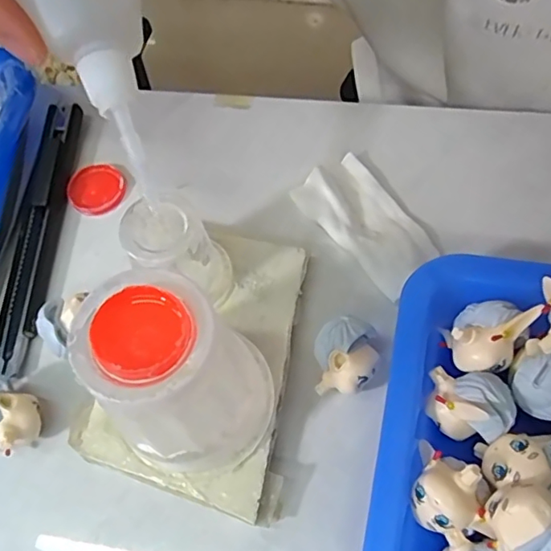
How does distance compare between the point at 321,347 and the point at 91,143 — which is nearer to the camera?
the point at 321,347

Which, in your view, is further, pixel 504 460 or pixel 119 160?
pixel 119 160

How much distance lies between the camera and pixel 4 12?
159 millimetres

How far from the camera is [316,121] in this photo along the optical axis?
25.8cm

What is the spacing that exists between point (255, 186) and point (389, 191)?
59 millimetres

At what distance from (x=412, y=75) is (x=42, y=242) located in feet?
0.810

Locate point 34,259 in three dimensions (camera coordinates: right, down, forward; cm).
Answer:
(-10.3, -0.5, 23.0)

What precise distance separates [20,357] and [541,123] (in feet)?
0.798

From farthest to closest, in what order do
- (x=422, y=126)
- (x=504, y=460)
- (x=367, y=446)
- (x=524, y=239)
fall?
1. (x=422, y=126)
2. (x=524, y=239)
3. (x=367, y=446)
4. (x=504, y=460)

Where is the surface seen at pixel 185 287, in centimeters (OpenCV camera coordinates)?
(-2.4, 0.4, 14.2)

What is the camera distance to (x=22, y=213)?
0.793ft

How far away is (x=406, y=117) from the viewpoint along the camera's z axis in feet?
0.836

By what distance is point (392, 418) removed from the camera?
0.162 metres

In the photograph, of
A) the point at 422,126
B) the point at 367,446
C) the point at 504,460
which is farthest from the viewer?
the point at 422,126

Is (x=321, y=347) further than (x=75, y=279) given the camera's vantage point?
No

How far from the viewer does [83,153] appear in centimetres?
26.3

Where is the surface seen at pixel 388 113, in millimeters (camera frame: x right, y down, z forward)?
(52, -71, 258)

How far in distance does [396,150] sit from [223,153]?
0.258 ft

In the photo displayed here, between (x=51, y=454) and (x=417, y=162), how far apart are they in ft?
0.641

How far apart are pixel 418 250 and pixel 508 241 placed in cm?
3.9

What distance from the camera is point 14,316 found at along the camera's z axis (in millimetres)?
217

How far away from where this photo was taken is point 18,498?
18.3 cm

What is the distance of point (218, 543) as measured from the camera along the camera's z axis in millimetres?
171
